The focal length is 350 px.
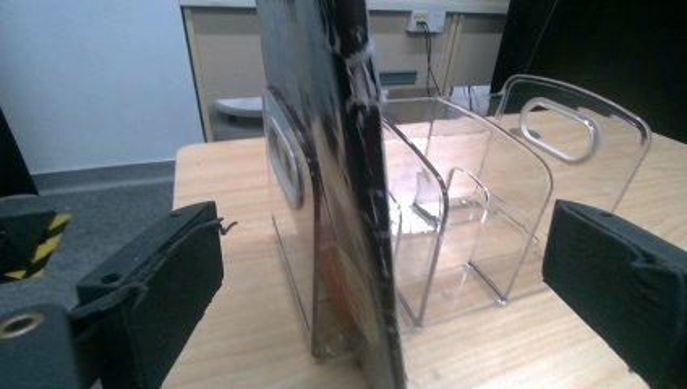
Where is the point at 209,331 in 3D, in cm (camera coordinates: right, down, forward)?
(-9.5, 9.7, 24.9)

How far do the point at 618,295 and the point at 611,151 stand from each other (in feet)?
0.778

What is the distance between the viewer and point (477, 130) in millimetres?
292

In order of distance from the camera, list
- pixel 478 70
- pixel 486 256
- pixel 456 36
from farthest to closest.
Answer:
pixel 478 70
pixel 456 36
pixel 486 256

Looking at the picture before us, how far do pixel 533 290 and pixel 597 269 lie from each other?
0.827 feet

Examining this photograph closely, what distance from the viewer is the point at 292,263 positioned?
0.271 metres

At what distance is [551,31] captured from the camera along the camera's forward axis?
1.418 m

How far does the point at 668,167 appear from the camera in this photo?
515 mm

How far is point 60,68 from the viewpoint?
1235 millimetres

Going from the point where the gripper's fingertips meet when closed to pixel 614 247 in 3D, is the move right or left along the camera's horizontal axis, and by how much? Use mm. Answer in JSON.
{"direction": "right", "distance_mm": 46}

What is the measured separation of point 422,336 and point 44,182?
1696 millimetres

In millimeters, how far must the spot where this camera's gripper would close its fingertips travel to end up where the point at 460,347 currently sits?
183

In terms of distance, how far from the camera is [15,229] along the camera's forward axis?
3.772 ft

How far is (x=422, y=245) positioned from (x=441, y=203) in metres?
0.040

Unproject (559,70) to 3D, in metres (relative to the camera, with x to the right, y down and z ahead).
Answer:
(0.949, -0.546, 1.534)

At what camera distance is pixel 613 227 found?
0.074 m

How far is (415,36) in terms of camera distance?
160.4 cm

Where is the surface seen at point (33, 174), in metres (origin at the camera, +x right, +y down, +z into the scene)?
(-1.228, -0.081, 1.377)

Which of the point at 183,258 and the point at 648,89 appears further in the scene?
the point at 648,89

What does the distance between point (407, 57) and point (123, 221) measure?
4.523ft

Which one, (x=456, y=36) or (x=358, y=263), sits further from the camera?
(x=456, y=36)

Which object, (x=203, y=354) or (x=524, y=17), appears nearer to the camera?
(x=203, y=354)

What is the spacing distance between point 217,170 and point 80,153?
1328mm

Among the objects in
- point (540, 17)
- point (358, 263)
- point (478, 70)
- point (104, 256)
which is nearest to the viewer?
point (358, 263)

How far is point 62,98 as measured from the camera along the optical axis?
4.203ft

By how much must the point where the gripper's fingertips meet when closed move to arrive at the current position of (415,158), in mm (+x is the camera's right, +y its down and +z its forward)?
(34, -30, 103)

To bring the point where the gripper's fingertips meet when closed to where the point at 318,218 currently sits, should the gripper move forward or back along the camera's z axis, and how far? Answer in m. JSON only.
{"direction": "forward", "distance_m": 0.052}
